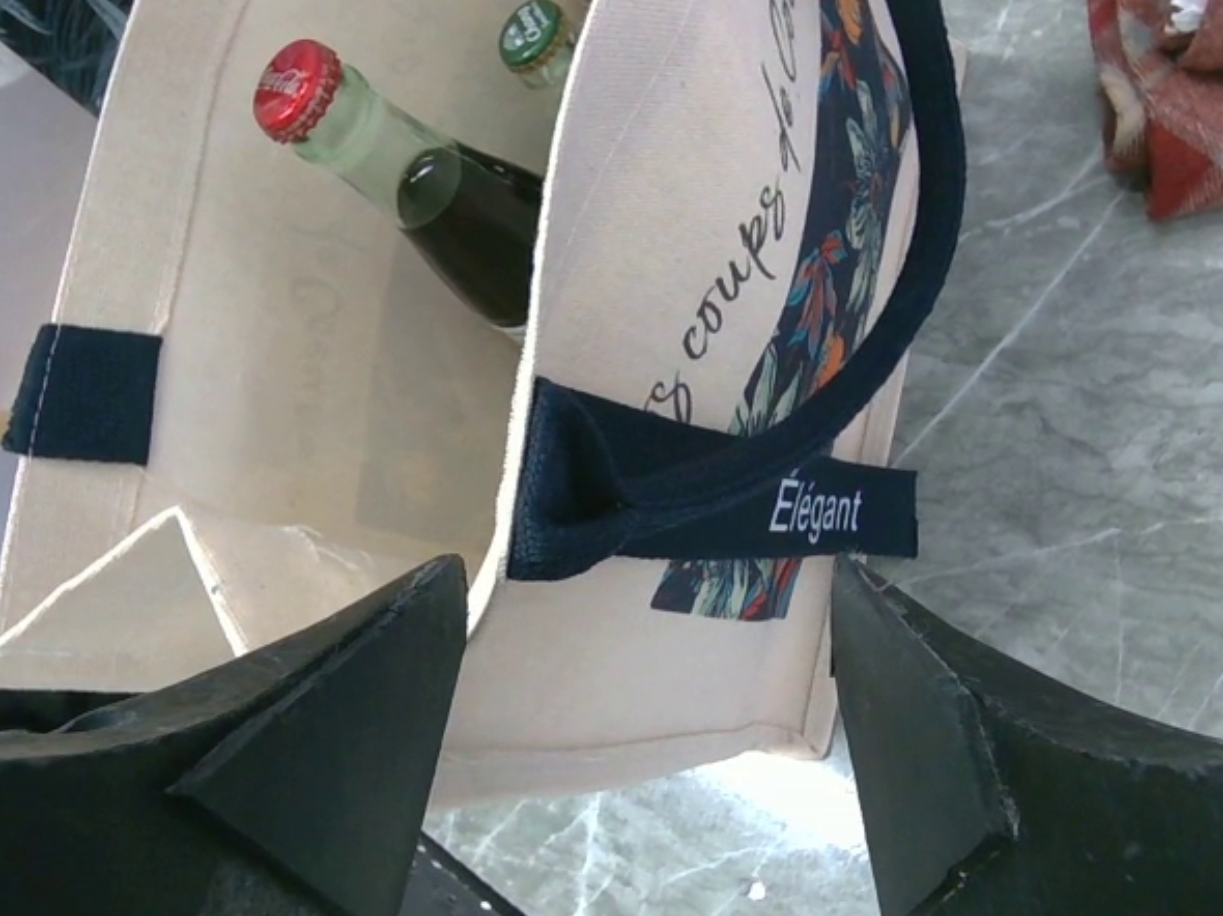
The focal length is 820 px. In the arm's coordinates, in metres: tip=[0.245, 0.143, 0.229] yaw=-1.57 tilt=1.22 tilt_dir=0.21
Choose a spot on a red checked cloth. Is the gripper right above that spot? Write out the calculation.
Red checked cloth: pixel (1211, 137)
Spot straight below the gripper: (936, 652)
Offset right in the image ≈ 0.125 m
Offset up in the image ≈ 0.182 m
Image right, in the arm's axes = (cos(yaw), sin(yaw)) = (cos(-1.57), sin(-1.57)) = (0.001, -1.000)
Image up, in the arm's axes = (-sin(yaw), cos(yaw)) = (1.000, 0.001)
Move = offset right × image right + offset up × image up = 0.125 × (0.001, -1.000) + 0.182 × (1.000, 0.001) = (0.182, -0.125) m
Target = tip + move = (0.245, 0.143) + (0.182, -0.125) = (0.427, 0.018) m
Distance to move = √(0.182² + (-0.125)²) = 0.221 m
Lined up (within 0.02 m)? 0.221 ≥ 0.02, so no
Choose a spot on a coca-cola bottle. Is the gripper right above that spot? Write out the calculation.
Coca-cola bottle: pixel (465, 204)
Spot straight below the gripper: (936, 652)
Offset right in the image ≈ -0.085 m
Offset up in the image ≈ 0.126 m
Image right, in the arm's axes = (cos(yaw), sin(yaw)) = (cos(-1.57), sin(-1.57)) = (0.001, -1.000)
Image up, in the arm's axes = (-sin(yaw), cos(yaw)) = (1.000, 0.001)
Move = offset right × image right + offset up × image up = -0.085 × (0.001, -1.000) + 0.126 × (1.000, 0.001) = (0.126, 0.085) m
Target = tip + move = (0.245, 0.143) + (0.126, 0.085) = (0.371, 0.228) m
Distance to move = √(0.126² + 0.085²) = 0.152 m
Lined up (within 0.02 m)? 0.152 ≥ 0.02, so no
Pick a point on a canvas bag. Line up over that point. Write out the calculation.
Canvas bag: pixel (347, 436)
Spot straight below the gripper: (936, 652)
Offset right in the image ≈ -0.162 m
Offset up in the image ≈ 0.072 m
Image right, in the arm's axes = (cos(yaw), sin(yaw)) = (cos(-1.57), sin(-1.57)) = (0.001, -1.000)
Image up, in the arm's axes = (-sin(yaw), cos(yaw)) = (1.000, 0.001)
Move = offset right × image right + offset up × image up = -0.162 × (0.001, -1.000) + 0.072 × (1.000, 0.001) = (0.072, 0.162) m
Target = tip + move = (0.245, 0.143) + (0.072, 0.162) = (0.317, 0.305) m
Distance to move = √(0.072² + 0.162²) = 0.177 m
Lined up before the move (within 0.02 m)? 0.177 ≥ 0.02, so no
